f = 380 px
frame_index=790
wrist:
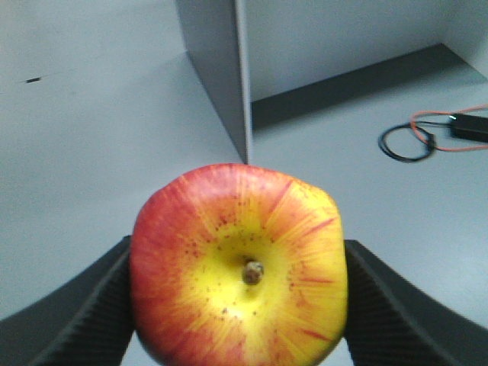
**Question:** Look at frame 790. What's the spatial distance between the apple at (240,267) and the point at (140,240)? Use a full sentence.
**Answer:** The apple at (240,267) and the point at (140,240) are 1.1 in apart.

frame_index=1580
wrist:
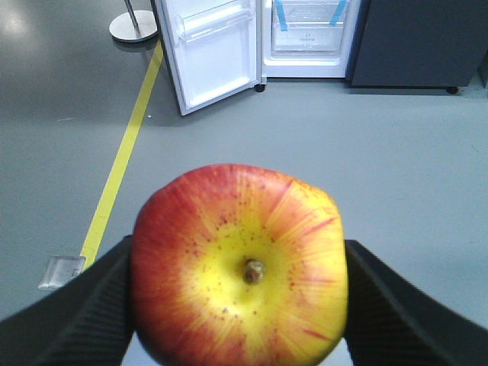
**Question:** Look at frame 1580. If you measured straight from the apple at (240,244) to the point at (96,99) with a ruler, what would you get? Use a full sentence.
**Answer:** The vector from the apple at (240,244) to the point at (96,99) has a length of 68.9 in.

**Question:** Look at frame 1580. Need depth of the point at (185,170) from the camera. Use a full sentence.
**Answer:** The z-distance from the camera to the point at (185,170) is 55.7 in.

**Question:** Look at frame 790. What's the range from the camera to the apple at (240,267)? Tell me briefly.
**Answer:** The apple at (240,267) sits 4.1 in from the camera.

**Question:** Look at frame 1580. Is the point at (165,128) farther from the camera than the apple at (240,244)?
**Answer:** yes

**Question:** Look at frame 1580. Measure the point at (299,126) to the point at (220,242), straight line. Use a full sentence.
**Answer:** distance from the point at (299,126) to the point at (220,242) is roughly 57.2 in

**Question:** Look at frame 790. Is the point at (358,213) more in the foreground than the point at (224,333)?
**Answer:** no

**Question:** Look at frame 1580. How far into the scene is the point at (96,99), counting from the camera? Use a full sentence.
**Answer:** Looking through the camera, the point at (96,99) is about 66.6 in away.

